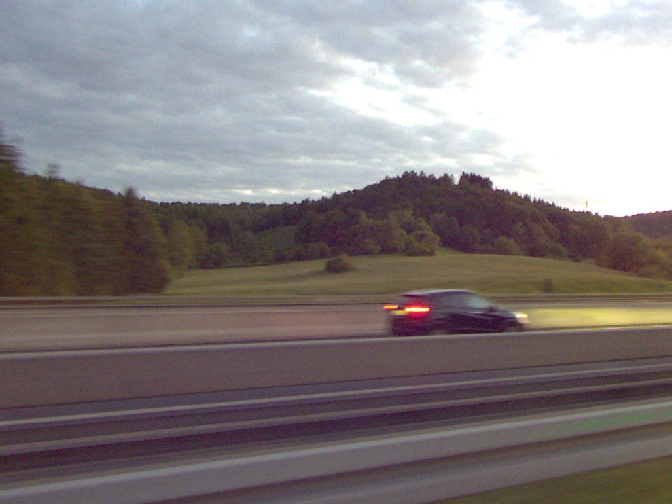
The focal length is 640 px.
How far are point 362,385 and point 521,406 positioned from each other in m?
4.21

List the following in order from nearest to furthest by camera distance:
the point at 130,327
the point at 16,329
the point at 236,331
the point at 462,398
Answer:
1. the point at 462,398
2. the point at 16,329
3. the point at 130,327
4. the point at 236,331

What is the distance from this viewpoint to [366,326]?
15955mm

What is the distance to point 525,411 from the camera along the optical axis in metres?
6.62

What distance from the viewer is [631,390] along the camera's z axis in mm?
7730

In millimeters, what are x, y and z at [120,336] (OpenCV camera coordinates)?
(-5658, 2174, 17460)

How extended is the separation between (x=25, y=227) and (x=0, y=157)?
758 centimetres

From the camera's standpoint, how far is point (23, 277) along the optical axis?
67398 mm

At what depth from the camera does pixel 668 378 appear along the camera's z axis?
835 cm

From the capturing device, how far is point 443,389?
3393 millimetres

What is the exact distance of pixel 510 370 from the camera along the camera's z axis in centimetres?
344

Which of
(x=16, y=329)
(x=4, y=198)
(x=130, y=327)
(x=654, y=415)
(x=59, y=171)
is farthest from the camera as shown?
(x=59, y=171)

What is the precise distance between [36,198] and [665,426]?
255 ft

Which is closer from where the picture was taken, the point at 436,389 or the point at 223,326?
the point at 436,389

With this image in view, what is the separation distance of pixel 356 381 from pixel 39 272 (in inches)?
2879

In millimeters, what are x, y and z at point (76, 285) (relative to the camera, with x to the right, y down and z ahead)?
(-30560, 3881, 78803)

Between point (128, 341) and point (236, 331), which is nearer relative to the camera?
point (128, 341)

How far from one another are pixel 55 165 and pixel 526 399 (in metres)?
82.2

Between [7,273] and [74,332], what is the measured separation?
55.8m

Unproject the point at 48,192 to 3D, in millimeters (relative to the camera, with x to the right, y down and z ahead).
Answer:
(-33066, -6590, 77793)

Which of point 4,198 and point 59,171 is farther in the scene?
point 59,171

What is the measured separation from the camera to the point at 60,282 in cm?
7610

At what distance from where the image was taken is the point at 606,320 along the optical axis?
25672 millimetres
